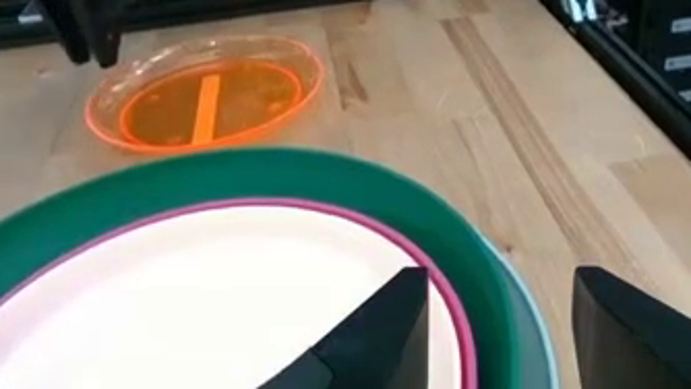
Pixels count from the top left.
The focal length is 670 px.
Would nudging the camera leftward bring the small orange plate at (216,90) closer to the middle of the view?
yes
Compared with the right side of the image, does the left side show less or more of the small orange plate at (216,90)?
more
